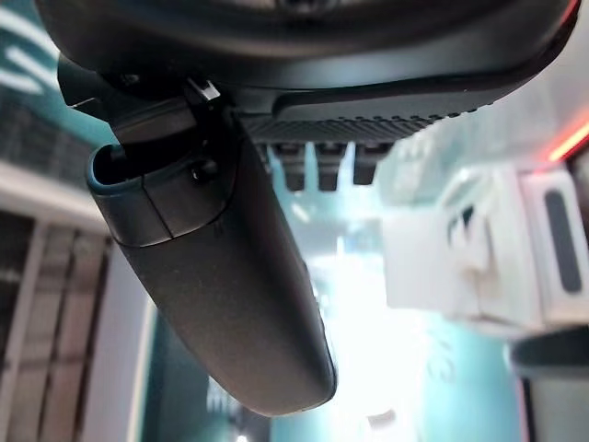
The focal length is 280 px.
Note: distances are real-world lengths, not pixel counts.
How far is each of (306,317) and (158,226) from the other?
49 mm

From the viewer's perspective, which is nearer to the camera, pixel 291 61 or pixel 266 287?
pixel 291 61

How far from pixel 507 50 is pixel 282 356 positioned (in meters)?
0.085

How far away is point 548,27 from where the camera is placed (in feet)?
0.140

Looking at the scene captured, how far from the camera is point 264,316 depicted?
0.245 feet

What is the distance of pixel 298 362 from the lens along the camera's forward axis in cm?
8.3

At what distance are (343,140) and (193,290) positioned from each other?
56 mm

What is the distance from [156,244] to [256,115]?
0.122ft

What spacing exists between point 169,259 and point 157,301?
0.013m

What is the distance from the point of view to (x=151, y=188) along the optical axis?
0.055m

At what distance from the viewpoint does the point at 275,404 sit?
0.296ft

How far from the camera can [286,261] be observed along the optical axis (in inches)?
2.95

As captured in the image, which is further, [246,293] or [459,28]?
[246,293]

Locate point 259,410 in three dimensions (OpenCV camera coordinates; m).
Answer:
(-0.012, 0.063, 0.098)

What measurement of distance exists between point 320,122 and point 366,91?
0.048 feet

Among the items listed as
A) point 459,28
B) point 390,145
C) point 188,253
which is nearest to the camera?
point 459,28

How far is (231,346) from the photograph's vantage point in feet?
0.252

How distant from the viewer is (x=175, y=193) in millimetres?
57

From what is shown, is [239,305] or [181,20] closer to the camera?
[181,20]

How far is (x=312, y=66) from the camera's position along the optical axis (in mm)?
49

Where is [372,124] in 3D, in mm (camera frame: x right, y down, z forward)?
(20, -26, 69)

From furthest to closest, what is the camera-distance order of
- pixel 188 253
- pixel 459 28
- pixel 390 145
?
pixel 390 145, pixel 188 253, pixel 459 28

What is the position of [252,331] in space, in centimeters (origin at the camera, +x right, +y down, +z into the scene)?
(-1.1, 2.7, 7.6)
